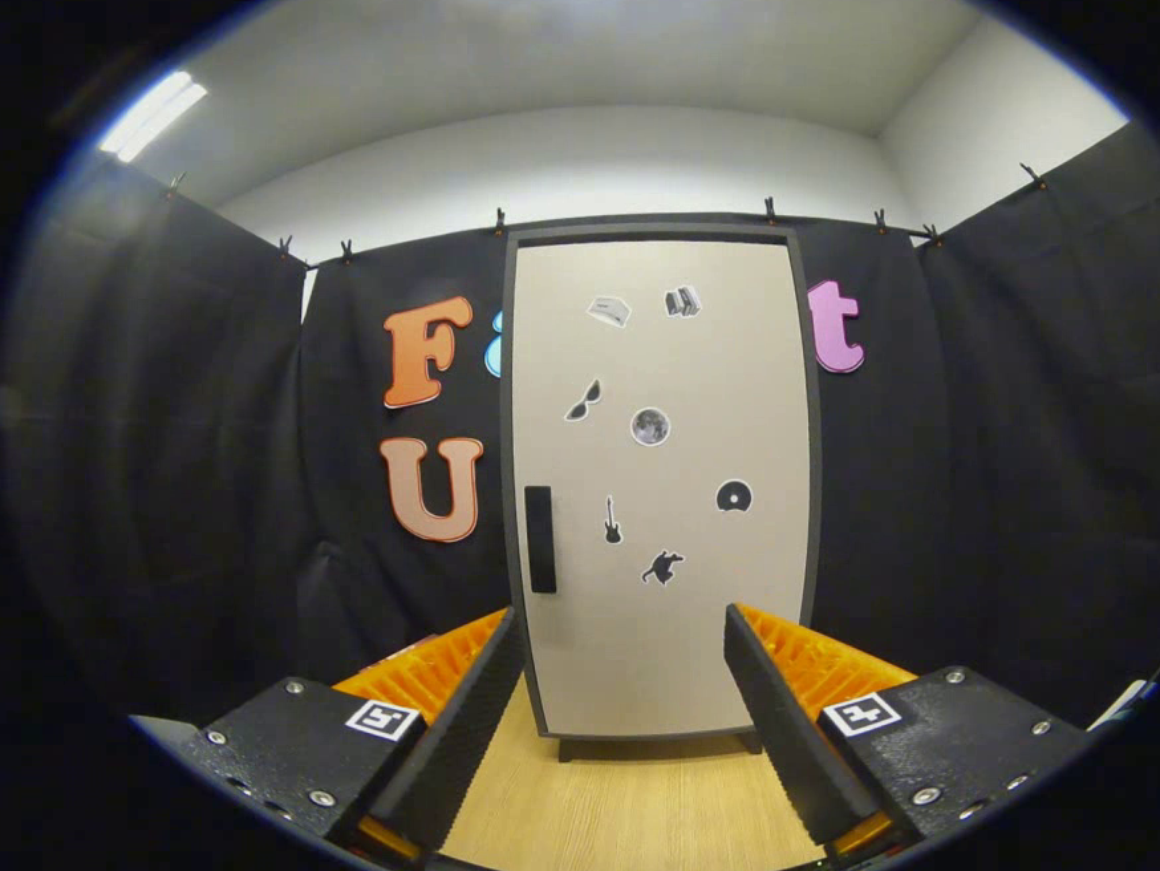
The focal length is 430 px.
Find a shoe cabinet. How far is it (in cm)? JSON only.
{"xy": [662, 482], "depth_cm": 47.1}
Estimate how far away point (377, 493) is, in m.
1.01
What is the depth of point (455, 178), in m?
1.13
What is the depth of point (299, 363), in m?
0.95
